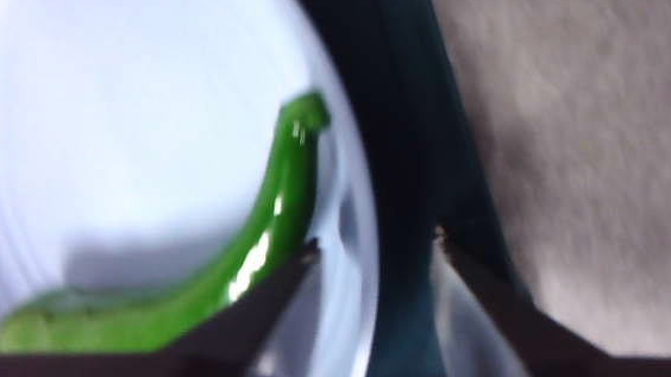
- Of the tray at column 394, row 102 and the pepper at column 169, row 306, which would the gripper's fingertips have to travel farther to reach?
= pepper
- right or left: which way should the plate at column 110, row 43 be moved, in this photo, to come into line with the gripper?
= right
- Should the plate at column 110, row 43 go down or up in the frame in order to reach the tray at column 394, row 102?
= down
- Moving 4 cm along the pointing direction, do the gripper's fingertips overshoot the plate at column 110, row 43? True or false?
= false
